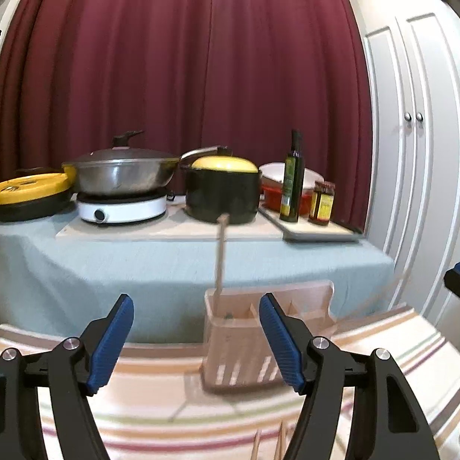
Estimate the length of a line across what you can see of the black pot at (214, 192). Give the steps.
Actual span: about 20.4 cm
Edge pixels: (186, 194), (259, 199)
Span in the image = sqrt((259 - 186)^2 + (199 - 194)^2) = 73 px
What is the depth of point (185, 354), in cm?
35.3
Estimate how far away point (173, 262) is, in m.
0.49
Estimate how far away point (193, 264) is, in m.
0.49
